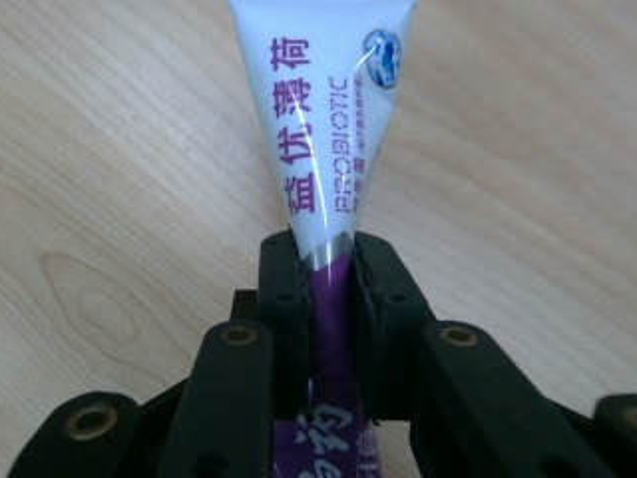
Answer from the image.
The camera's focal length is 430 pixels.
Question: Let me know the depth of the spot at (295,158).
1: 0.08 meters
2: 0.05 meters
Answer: 1

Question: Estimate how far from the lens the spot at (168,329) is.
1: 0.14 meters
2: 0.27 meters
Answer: 1

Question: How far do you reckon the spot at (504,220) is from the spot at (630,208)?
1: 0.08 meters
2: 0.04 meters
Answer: 2

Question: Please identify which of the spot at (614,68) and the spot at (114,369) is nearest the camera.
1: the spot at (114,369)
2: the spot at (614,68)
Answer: 1

